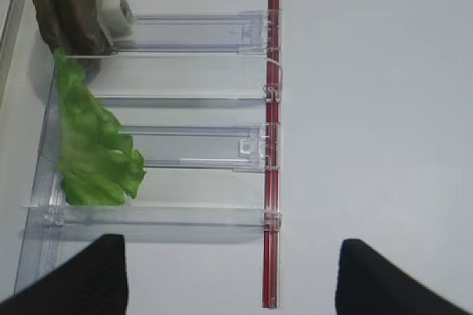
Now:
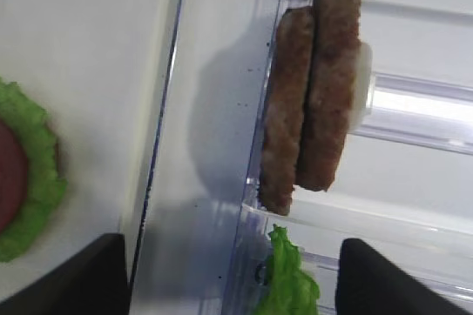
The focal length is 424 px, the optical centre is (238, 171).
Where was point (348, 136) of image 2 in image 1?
[134, 54]
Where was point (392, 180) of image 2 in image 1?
[164, 74]
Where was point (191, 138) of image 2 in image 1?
[30, 70]
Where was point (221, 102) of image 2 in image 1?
hidden
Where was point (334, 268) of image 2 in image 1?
[132, 133]
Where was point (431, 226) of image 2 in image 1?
[191, 96]
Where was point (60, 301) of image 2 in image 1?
on the gripper
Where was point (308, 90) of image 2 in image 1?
out of view
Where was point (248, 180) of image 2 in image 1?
hidden
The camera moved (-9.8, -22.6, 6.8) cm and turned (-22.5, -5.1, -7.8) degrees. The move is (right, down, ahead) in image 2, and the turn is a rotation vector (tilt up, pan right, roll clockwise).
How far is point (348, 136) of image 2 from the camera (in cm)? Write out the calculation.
In image 1: (134, 54)
Lens distortion: small
Without the rotation = (134, 54) rotated by (22.5, 5.1, 7.8) degrees = (188, -169)
Disparity in y = -169 - 136 = -305 px
Pixels from centre = -169 - 171 = -340 px
Depth = (focal length * move down - pixels from centre * move ahead) / disparity = (424 * (-22.6) - (-340) * 6.8) / (-305) = (-9582.4 - (-2312)) / (-305) = -7270.4 / (-305) = 23.8 cm
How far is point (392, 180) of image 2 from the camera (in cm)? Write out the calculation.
In image 1: (164, 74)
Lens distortion: small
Without the rotation = (164, 74) rotated by (22.5, 5.1, 7.8) degrees = (221, -136)
Disparity in y = -136 - 180 = -316 px
Pixels from centre = -136 - 171 = -307 px
Depth = (focal length * move down - pixels from centre * move ahead) / disparity = (424 * (-22.6) - (-307) * 6.8) / (-316) = (-9582.4 - (-2087.6)) / (-316) = -7494.8 / (-316) = 23.7 cm
